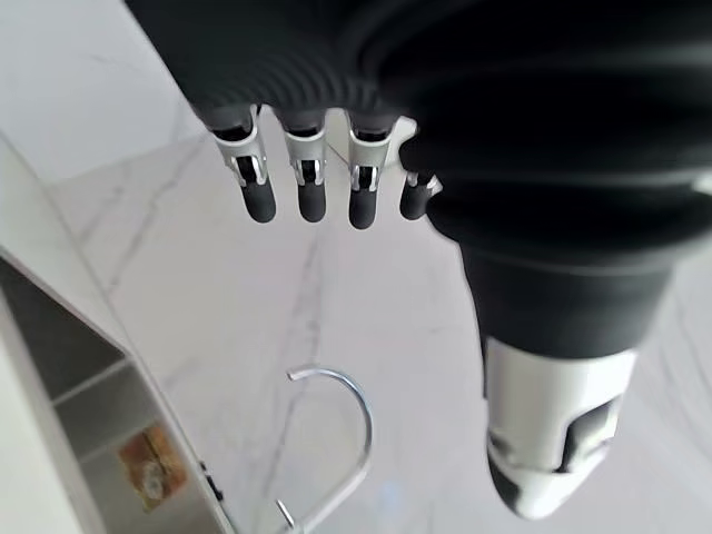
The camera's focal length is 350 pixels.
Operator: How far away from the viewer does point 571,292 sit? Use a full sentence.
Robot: The camera sees point 571,292 at a depth of 6.6 centimetres.
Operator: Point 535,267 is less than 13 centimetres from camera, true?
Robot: Yes.
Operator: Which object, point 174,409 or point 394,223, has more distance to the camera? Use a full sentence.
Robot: For point 174,409 versus point 394,223, the deeper object is point 394,223.
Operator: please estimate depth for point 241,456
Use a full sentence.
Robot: The range from the camera to point 241,456 is 67.7 centimetres.
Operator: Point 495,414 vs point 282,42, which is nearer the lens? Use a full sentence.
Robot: Comparing point 495,414 with point 282,42, the nearer to the camera is point 282,42.
